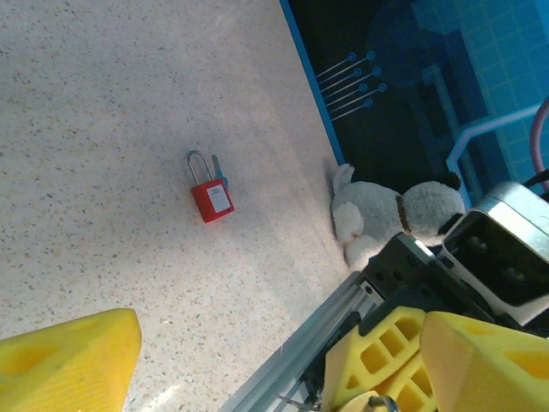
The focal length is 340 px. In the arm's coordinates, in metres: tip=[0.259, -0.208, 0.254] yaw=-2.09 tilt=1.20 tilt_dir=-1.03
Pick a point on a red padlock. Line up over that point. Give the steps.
Red padlock: at (211, 198)
Going straight down, the gripper lands at: (8, 354)
Offset right in the picture ~ 0.141 m
Offset up in the picture ~ 0.176 m
Picture right, in the arm's axes = (cos(yaw), sin(yaw)) = (cos(-2.09), sin(-2.09)) = (-0.496, -0.868)
Picture up, in the arm's axes = (-sin(yaw), cos(yaw)) = (0.868, -0.496)
Move = offset right * picture right + offset up * picture up = 0.141 * (-0.496, -0.868) + 0.176 * (0.868, -0.496) = (0.083, -0.210) m
New position = tip + move = (0.259, -0.208) + (0.083, -0.210) = (0.342, -0.418) m
Distance to move = sqrt(0.083**2 + (-0.210)**2) = 0.226 m
Lined up already (within 0.02 m)? 0.226 >= 0.02, so no
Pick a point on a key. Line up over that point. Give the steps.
Key: at (220, 174)
Going straight down, the gripper lands at: (8, 354)
Offset right in the picture ~ 0.164 m
Offset up in the picture ~ 0.227 m
Picture right, in the arm's axes = (cos(yaw), sin(yaw)) = (cos(-2.09), sin(-2.09)) = (-0.496, -0.868)
Picture up, in the arm's axes = (-sin(yaw), cos(yaw)) = (0.868, -0.496)
Move = offset right * picture right + offset up * picture up = 0.164 * (-0.496, -0.868) + 0.227 * (0.868, -0.496) = (0.116, -0.255) m
New position = tip + move = (0.259, -0.208) + (0.116, -0.255) = (0.375, -0.463) m
Distance to move = sqrt(0.116**2 + (-0.255)**2) = 0.280 m
Lined up already (within 0.02 m)? 0.280 >= 0.02, so no
